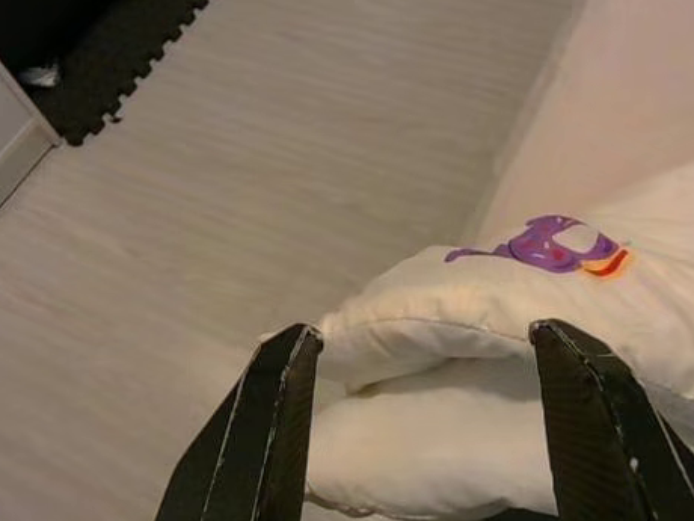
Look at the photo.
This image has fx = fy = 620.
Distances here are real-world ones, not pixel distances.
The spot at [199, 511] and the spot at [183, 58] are 1369 mm apart.
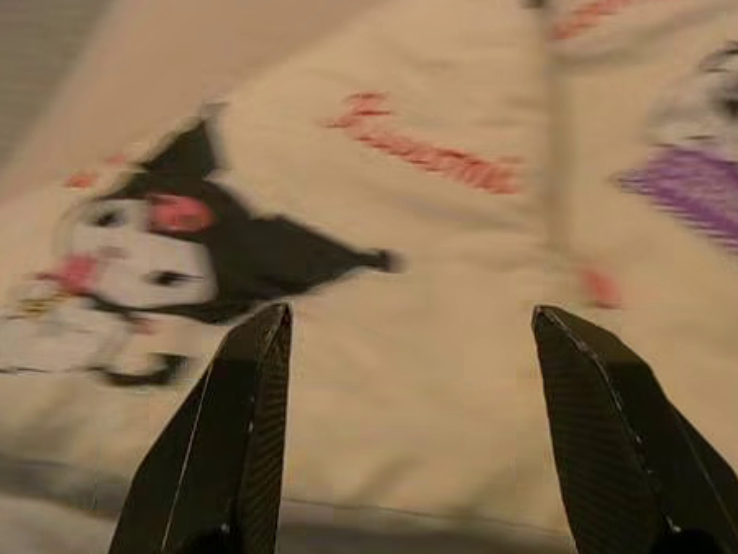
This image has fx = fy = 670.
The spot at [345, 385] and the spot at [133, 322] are 124 mm apart.
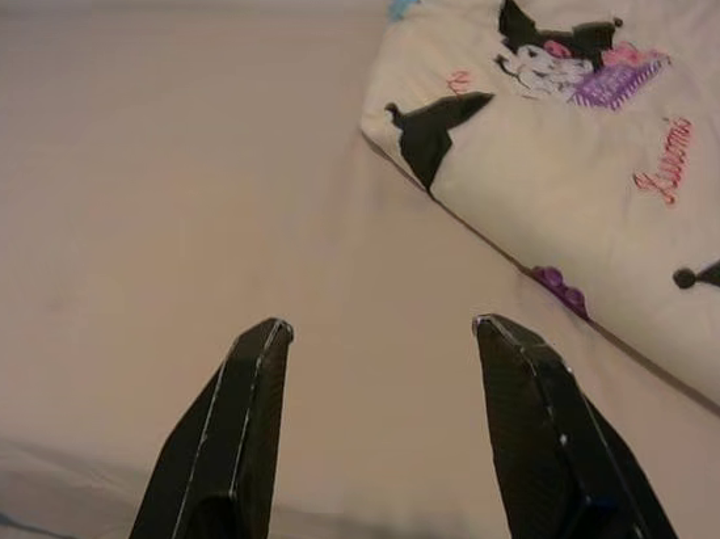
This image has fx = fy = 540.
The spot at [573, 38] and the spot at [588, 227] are 456 mm apart.
